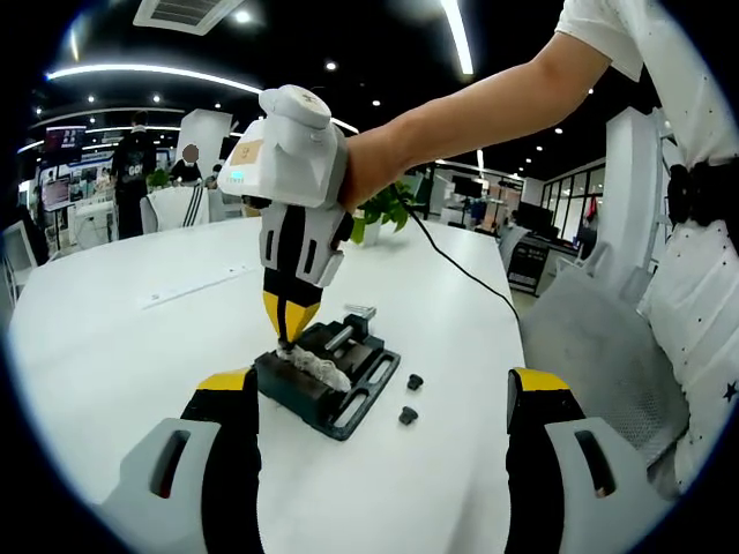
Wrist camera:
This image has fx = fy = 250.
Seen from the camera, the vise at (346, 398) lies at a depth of 8.9in.
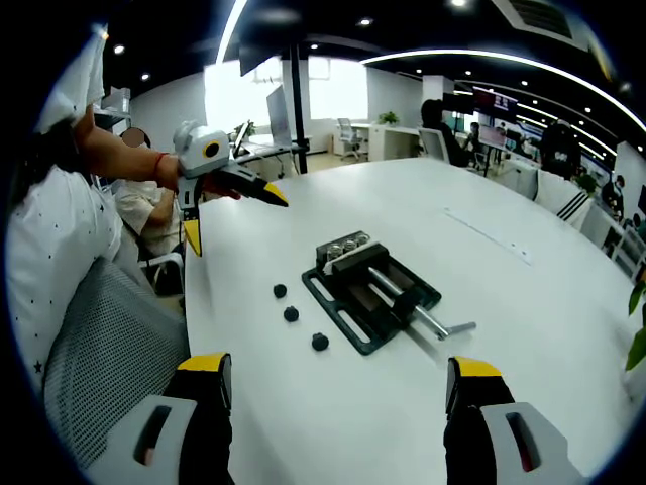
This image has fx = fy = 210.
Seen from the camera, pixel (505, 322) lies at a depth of 8.3in.
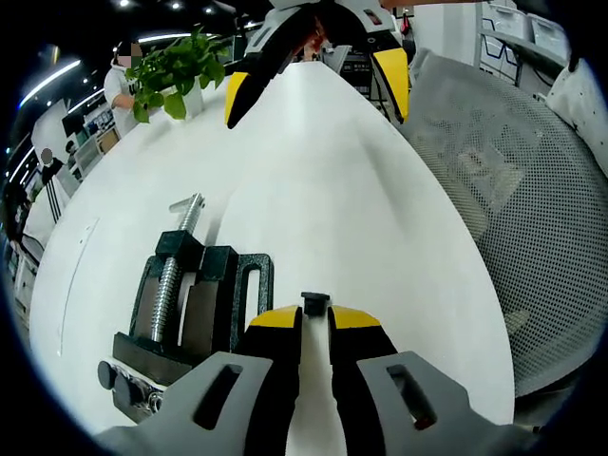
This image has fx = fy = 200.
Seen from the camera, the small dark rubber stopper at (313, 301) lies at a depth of 4.9in.
